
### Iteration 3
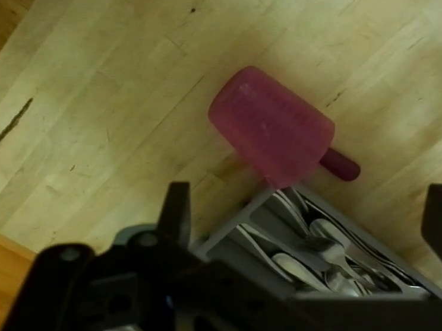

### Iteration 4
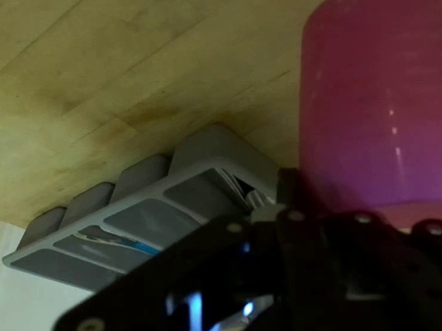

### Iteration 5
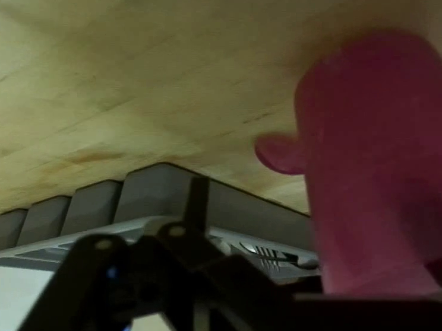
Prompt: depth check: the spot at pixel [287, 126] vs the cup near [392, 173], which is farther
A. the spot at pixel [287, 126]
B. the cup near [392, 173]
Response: A

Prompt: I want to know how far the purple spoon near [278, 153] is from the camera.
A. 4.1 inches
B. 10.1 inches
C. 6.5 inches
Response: B

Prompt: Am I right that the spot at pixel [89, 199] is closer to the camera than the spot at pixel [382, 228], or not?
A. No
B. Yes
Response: A

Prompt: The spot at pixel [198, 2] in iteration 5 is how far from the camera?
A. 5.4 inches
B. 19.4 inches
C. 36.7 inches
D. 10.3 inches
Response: A

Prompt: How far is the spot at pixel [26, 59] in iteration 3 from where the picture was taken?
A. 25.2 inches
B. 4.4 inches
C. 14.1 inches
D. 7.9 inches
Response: C

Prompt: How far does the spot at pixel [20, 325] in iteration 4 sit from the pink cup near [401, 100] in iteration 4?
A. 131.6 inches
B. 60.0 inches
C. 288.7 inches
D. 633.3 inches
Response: B

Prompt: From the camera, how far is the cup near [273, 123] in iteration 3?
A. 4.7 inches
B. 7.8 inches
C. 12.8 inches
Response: C

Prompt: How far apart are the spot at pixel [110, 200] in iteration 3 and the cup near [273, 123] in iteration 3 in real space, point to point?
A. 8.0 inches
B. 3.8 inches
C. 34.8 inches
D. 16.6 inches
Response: A

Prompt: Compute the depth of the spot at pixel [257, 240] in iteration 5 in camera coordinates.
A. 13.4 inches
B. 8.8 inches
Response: A

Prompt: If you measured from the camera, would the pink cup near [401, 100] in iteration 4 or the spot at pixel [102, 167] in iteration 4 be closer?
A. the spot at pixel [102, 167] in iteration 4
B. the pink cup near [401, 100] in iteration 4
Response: B

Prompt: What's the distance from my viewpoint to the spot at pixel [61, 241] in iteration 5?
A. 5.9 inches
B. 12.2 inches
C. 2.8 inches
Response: B

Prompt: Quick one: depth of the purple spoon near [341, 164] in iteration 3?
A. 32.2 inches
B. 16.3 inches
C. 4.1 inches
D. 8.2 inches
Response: B

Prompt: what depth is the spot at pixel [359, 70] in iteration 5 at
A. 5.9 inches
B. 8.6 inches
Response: A

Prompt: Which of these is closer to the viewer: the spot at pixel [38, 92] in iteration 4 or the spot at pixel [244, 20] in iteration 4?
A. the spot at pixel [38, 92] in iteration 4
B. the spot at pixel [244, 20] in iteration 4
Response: B

